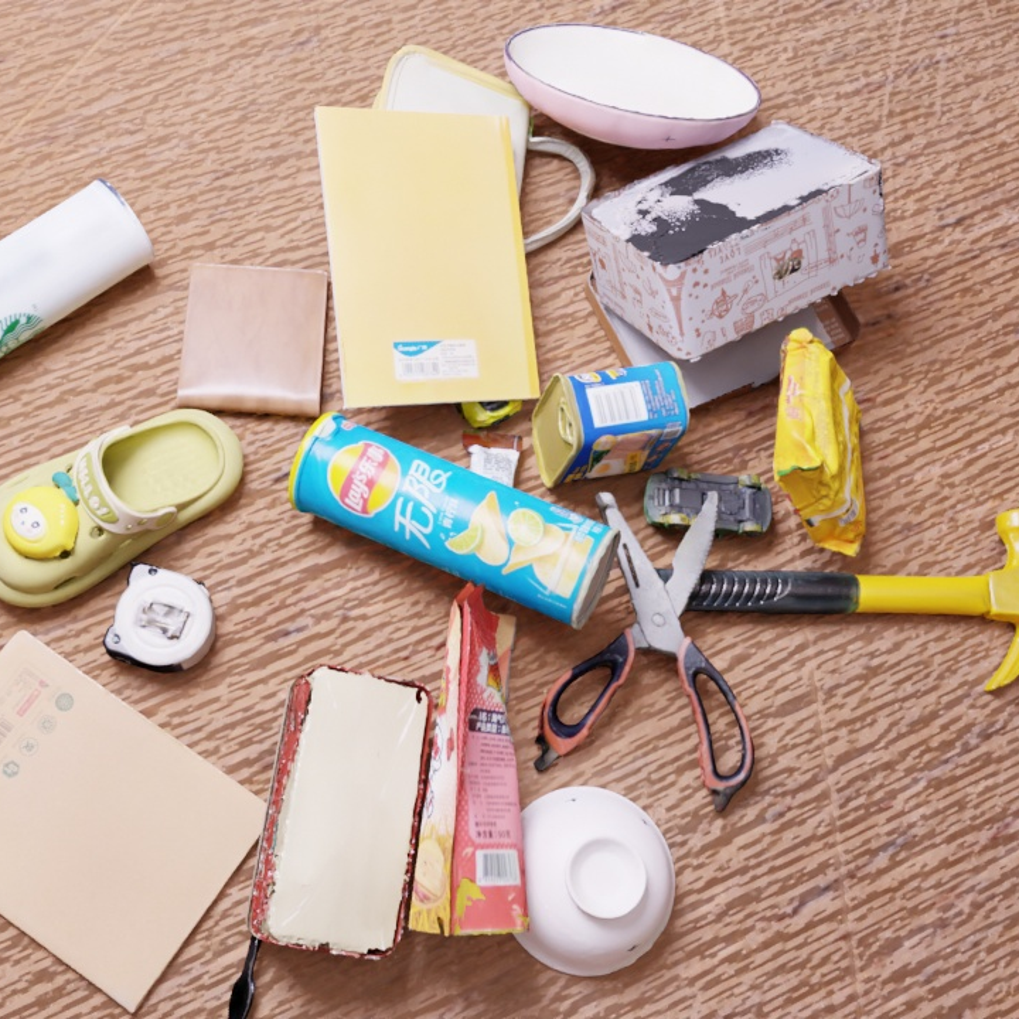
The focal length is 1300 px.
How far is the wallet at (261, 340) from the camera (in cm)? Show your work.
Opposite edges: (252, 266), (252, 413)
Real size: about 10.5 cm
Apparent size = 413 - 266 = 147 px
Distance = focal length * real size / apparent size = 1300 * 10.5 / 147 = 92.9 cm
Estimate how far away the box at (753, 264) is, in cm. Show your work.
Opposite edges: (597, 313), (883, 190)
Real size: about 22.5 cm
Apparent size = sqrt((883 - 597)^2 + (313 - 190)^2) = 311 px
Distance = focal length * real size / apparent size = 1300 * 22.5 / 311 = 94.1 cm
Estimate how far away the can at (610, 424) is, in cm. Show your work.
Opposite edges: (531, 435), (688, 407)
Real size: about 10.9 cm
Apparent size = sqrt((688 - 531)^2 + (435 - 407)^2) = 159 px
Distance = focal length * real size / apparent size = 1300 * 10.9 / 159 = 89.1 cm
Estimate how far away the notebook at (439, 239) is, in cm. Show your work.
Opposite edges: (413, 113), (441, 404)
Real size: about 20.2 cm
Apparent size = sqrt((441 - 413)^2 + (404 - 113)^2) = 292 px
Distance = focal length * real size / apparent size = 1300 * 20.2 / 292 = 89.9 cm
